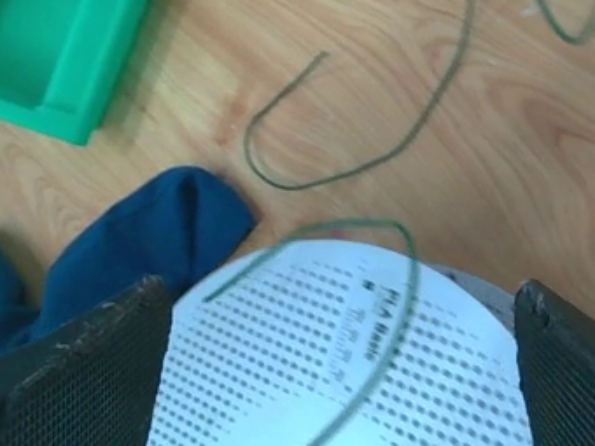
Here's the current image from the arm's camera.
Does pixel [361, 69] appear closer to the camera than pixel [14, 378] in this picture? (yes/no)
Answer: no
